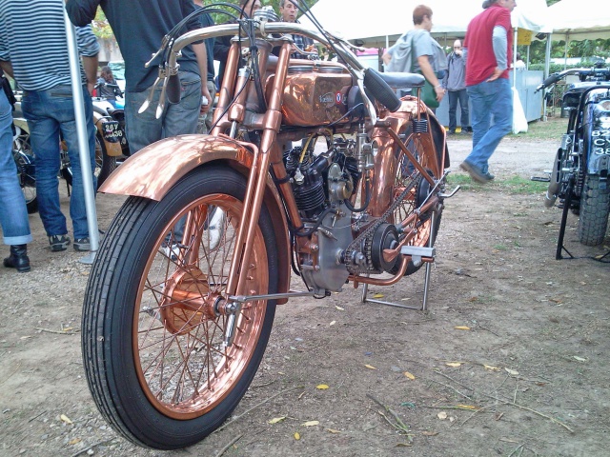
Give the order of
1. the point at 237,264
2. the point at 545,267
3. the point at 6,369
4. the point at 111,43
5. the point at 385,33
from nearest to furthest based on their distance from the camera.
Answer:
the point at 237,264
the point at 6,369
the point at 545,267
the point at 385,33
the point at 111,43

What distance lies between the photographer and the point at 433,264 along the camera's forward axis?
4.36 m

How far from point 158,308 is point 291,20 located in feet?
12.7

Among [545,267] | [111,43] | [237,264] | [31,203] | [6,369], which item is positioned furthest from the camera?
[111,43]

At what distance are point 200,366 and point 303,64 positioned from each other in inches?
56.5

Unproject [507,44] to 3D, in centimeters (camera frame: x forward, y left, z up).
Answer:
(666, -221, 202)

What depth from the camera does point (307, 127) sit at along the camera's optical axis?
8.48 ft

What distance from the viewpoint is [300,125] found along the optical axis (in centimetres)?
248

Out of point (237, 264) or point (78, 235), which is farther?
point (78, 235)

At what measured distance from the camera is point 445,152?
404cm

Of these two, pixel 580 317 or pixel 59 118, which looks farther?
pixel 59 118

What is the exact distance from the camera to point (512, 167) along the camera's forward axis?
8562 millimetres

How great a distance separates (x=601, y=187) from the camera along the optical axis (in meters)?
4.08

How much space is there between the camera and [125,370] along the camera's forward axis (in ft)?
6.20

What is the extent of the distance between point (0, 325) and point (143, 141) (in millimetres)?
1460

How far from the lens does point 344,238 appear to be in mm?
2848

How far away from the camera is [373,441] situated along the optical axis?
2.29 metres

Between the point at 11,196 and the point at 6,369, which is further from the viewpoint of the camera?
the point at 11,196

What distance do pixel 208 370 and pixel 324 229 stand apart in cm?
78

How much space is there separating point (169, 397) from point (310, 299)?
1.41m

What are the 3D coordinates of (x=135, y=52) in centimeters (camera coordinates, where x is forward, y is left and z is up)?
(384, 106, 111)

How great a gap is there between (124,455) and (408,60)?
18.7 feet

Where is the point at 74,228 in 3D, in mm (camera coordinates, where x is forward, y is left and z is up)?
(4895, 1847, -4)
